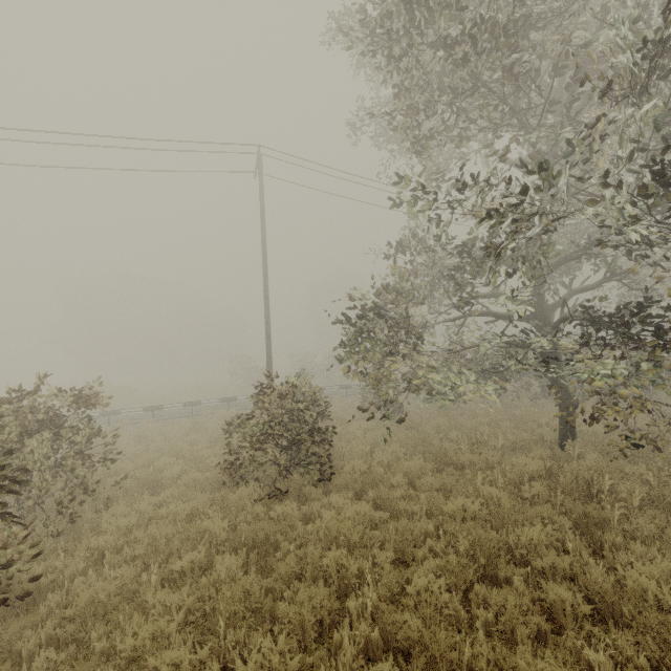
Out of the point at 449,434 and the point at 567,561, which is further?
the point at 449,434

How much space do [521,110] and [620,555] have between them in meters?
7.80

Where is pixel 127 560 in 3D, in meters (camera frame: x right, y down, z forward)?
(-3.57, 3.86, 5.76)

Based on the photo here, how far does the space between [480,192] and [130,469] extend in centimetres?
1200

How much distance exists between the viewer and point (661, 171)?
4.02 metres

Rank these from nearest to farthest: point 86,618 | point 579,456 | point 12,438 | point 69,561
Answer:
1. point 86,618
2. point 69,561
3. point 12,438
4. point 579,456

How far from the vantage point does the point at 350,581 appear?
482 cm

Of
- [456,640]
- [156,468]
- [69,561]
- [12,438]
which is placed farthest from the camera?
[156,468]

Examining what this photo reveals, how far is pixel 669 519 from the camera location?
5.34m

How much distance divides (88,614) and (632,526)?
322 inches

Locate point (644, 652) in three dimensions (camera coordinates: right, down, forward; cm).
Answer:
(296, 304, 321)

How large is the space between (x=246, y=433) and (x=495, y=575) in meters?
5.73

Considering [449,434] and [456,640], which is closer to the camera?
[456,640]

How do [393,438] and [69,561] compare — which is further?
[393,438]

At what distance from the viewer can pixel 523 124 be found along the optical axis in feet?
23.6

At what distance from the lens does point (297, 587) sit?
15.8 ft

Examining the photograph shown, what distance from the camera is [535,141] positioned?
22.6 feet

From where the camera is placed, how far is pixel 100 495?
7.89m

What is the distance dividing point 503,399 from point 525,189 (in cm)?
1576

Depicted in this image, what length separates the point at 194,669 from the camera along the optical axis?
3.49 metres

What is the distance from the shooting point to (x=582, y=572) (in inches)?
175

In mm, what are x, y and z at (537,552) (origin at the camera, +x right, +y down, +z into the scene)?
(3311, 3552, 5504)
